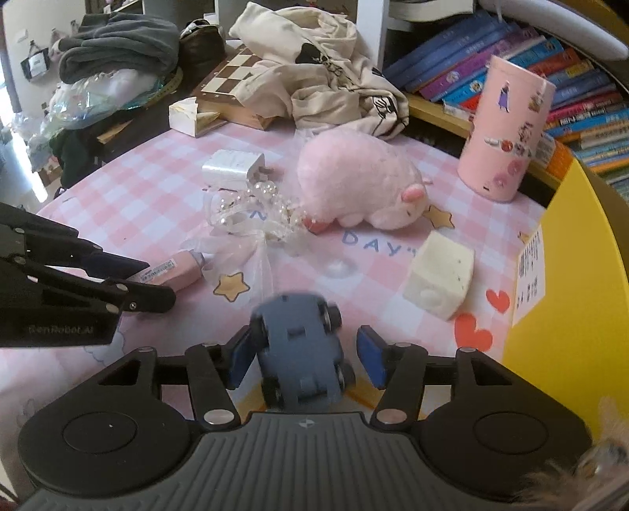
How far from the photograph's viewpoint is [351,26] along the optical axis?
32.0 centimetres

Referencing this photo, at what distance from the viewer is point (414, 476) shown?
1.48 inches

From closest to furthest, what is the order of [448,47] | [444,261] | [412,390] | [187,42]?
[412,390] → [444,261] → [448,47] → [187,42]

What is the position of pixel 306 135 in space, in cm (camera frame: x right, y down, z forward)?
(0.2, -16.5, 35.7)

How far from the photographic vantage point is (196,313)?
0.627 feet

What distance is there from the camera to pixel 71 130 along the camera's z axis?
33.8 cm

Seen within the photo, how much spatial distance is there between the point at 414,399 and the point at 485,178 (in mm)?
314

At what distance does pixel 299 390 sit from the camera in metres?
0.109

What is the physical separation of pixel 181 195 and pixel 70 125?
0.919 feet

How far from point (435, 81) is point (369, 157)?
12.63 inches

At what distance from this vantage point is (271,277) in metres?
0.213

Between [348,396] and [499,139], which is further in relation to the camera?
[499,139]

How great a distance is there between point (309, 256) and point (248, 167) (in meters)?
0.107

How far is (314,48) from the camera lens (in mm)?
307

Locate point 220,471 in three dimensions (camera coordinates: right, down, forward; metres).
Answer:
(-0.014, 0.035, 0.039)

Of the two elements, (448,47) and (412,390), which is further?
(448,47)

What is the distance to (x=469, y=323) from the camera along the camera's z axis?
19.0 centimetres

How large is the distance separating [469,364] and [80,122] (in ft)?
1.671

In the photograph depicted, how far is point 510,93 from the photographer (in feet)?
0.675

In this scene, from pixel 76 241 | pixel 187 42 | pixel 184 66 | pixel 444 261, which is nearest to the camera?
pixel 76 241

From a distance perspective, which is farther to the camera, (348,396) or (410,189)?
(410,189)

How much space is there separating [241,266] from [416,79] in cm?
42.2

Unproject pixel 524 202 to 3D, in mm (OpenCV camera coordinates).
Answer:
(289, -78, 302)
